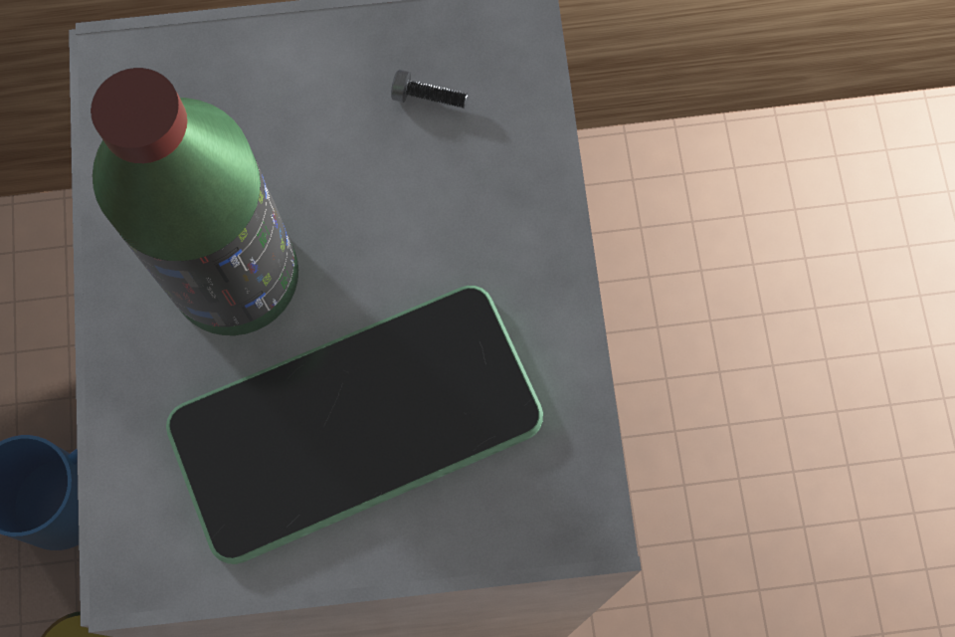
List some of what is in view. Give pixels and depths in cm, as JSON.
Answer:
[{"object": "bolt", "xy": [424, 91], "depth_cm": 62.0}, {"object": "bottle", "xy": [191, 203], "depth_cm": 46.8}]

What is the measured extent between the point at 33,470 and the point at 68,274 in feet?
0.626

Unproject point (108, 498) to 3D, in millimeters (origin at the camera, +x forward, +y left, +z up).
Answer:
(576, 165, -80)

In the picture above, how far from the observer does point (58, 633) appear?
1102mm

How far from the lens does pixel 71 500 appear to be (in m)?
1.075

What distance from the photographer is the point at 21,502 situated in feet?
3.826

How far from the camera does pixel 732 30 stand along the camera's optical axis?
1.414 metres

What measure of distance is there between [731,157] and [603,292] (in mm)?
189

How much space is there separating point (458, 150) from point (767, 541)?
0.658 meters

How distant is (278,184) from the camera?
619 millimetres

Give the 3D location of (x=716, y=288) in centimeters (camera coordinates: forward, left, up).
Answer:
(122.2, -22.7, 2.9)

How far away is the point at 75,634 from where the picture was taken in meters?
1.102

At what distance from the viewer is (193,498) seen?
0.568 m

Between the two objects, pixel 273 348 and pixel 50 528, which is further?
pixel 50 528

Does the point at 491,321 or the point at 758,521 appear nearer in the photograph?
the point at 491,321

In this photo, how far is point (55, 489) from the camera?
1169 millimetres

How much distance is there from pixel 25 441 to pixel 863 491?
2.427 feet

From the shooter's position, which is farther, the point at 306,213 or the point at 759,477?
the point at 759,477
